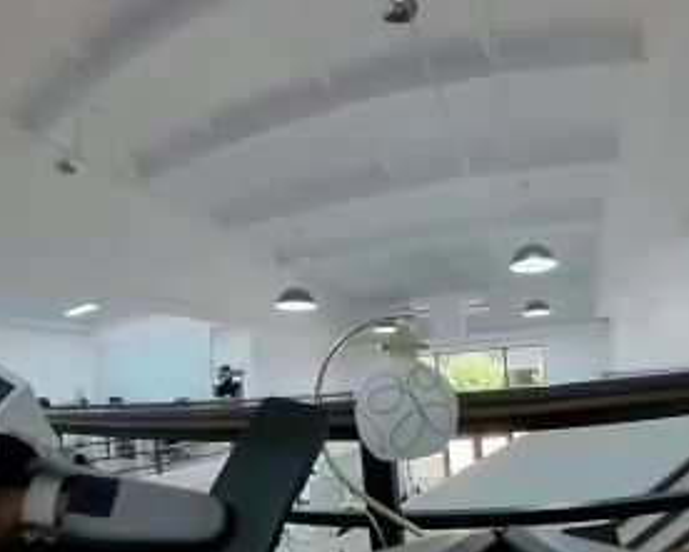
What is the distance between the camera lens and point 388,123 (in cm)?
457.6

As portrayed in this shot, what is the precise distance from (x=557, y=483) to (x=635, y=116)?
13.792ft

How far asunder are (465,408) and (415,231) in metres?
5.64

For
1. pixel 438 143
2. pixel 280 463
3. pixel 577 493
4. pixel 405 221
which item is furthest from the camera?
pixel 405 221

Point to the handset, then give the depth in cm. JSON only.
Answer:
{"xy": [250, 483], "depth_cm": 19.6}

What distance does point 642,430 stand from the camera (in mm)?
1588

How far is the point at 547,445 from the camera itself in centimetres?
180.7

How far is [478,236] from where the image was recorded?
5.80 m

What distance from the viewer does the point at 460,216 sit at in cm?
590.1

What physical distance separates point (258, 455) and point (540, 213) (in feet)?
20.23

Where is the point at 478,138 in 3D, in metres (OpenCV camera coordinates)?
(1.540, -1.765, 4.505)

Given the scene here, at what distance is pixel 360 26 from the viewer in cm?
340.9

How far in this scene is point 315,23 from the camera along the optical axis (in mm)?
3439

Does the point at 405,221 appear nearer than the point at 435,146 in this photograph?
No

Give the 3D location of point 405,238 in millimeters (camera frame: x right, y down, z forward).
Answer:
(964, -622, 6263)

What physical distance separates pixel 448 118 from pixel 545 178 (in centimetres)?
172.9

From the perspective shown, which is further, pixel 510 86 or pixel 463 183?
pixel 463 183

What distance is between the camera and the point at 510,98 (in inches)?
153.23
